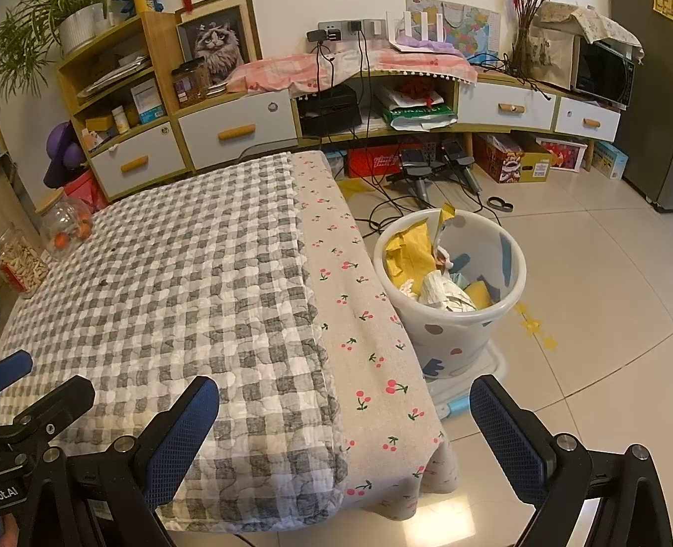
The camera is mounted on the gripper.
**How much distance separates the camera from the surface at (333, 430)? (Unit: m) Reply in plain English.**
The z-distance from the camera to the surface at (333, 430) is 0.206 m.

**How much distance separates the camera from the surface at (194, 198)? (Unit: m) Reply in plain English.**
The z-distance from the camera to the surface at (194, 198) is 0.510 m.

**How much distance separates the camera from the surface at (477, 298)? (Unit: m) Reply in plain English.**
The z-distance from the camera to the surface at (477, 298) is 0.384 m.

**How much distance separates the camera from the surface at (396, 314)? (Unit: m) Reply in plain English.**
The z-distance from the camera to the surface at (396, 314) is 0.302 m.

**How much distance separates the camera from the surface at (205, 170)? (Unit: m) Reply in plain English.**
The z-distance from the camera to the surface at (205, 170) is 0.949 m.

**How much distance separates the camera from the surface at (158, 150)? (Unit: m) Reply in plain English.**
The z-distance from the camera to the surface at (158, 150) is 0.850 m.

